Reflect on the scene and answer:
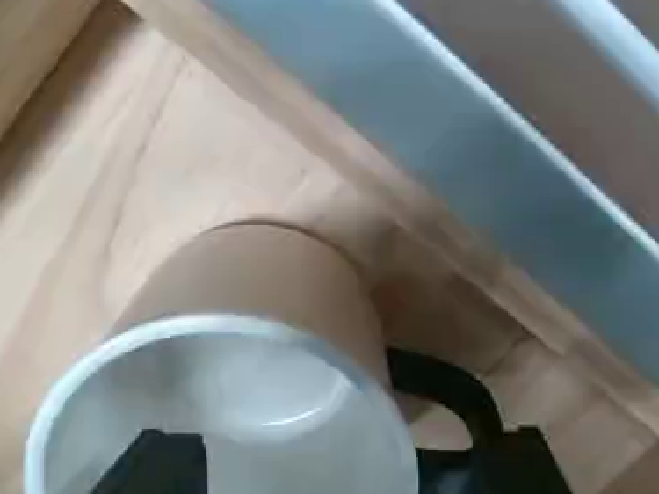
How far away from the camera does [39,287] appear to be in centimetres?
25.8

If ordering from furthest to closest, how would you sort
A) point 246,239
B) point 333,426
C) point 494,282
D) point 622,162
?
1. point 622,162
2. point 333,426
3. point 246,239
4. point 494,282

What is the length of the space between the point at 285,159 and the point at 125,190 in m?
0.06

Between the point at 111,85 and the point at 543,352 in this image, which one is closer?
the point at 111,85

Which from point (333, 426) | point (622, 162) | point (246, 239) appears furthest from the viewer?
point (622, 162)

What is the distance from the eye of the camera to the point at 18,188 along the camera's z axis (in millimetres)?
247

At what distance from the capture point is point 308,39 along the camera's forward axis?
3.73 inches

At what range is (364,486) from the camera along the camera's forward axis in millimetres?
207

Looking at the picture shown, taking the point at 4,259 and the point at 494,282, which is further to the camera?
the point at 4,259

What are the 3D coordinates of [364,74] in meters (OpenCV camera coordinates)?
(0.005, -0.025, 0.096)

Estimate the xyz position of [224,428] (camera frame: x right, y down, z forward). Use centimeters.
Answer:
(-3.8, 6.7, 25.6)

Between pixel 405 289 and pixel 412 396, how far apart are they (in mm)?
41

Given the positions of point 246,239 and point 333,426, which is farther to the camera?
point 333,426

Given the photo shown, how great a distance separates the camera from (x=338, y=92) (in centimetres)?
9.7

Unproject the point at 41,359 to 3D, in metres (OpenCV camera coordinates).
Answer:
(-0.109, 0.042, 0.267)

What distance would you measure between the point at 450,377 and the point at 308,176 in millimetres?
88

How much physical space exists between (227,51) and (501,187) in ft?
0.22

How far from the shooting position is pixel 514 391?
266mm

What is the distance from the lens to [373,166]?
147 mm

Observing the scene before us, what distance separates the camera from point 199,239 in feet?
0.79

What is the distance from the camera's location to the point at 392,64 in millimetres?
95

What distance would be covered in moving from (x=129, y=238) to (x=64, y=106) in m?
0.05

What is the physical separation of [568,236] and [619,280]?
0.040ft
